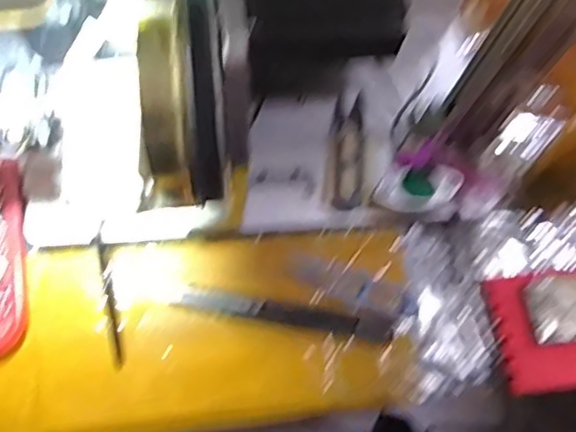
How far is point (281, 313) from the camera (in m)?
0.420
